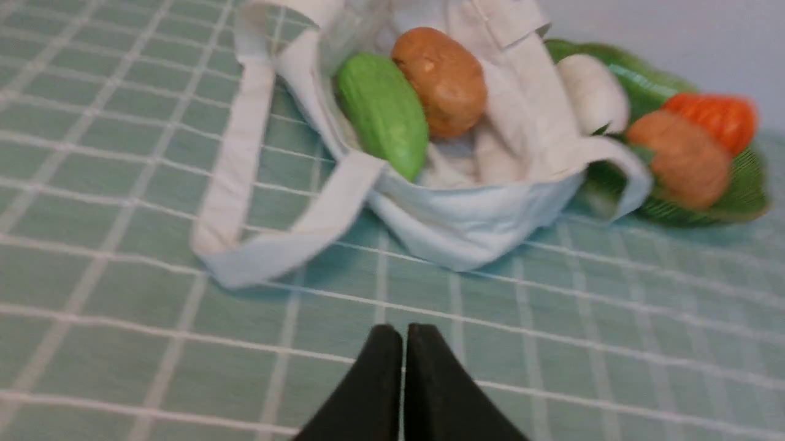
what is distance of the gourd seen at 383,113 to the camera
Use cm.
35 cm.
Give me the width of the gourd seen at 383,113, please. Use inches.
2 in.
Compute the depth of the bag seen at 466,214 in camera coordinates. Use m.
0.32 m.
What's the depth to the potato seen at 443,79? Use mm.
380 mm.
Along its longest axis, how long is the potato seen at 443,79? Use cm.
9 cm.
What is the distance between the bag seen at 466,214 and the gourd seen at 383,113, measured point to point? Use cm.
9 cm.
